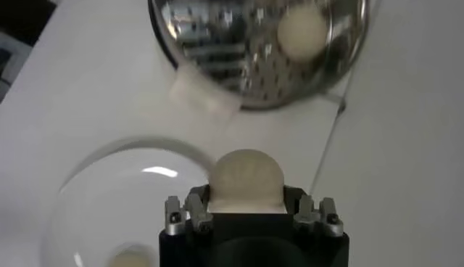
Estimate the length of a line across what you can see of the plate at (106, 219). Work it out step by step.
Real size ≈ 18.1 cm
Opposite edges: (123, 151), (123, 248)
Size in the image = 248 - 151 = 97 px
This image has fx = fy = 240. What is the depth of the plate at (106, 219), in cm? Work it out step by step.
Depth = focal length · real size / size in the image = 240 · 18.1 / 97 = 44.8 cm
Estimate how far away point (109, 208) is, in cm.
42.6
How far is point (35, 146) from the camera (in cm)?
39.9
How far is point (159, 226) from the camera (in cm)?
45.2
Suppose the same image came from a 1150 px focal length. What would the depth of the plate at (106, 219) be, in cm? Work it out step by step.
Depth = focal length · real size / size in the image = 1150 · 18.1 / 97 = 214.6 cm
